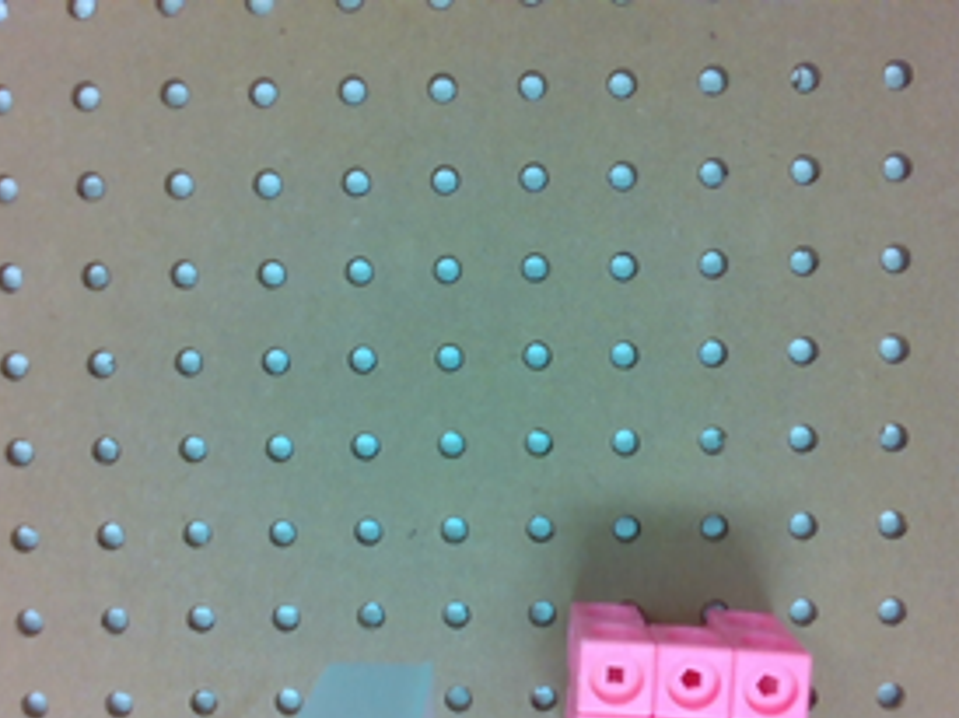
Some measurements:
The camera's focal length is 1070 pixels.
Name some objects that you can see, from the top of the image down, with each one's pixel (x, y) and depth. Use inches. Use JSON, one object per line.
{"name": "pink plastic block", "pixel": [624, 614], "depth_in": 11.9}
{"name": "pink plastic block", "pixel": [610, 663], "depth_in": 10.9}

